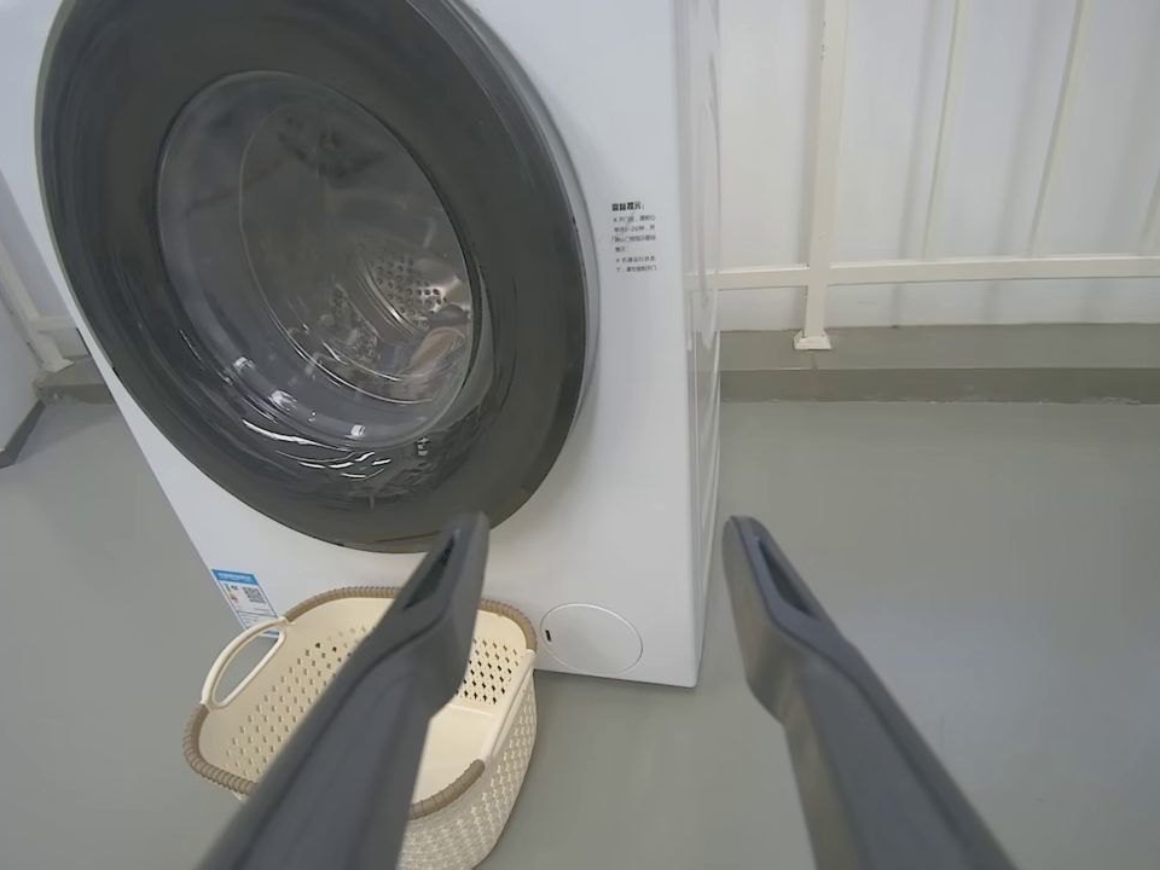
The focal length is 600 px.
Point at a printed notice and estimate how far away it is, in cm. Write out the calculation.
Location: (632, 219)
Edges: (633, 200), (636, 272)
Span in the image = √((636 - 633)² + (272 - 200)²) = 72 px
True span ≈ 4.6 cm
Distance from the camera = focal length × true span / span in the image = 600 × 4.6 / 72 = 38.3 cm
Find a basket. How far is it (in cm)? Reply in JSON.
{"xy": [471, 787], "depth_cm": 41.8}
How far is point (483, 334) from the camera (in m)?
0.440
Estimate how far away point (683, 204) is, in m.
0.388
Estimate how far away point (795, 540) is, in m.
0.841
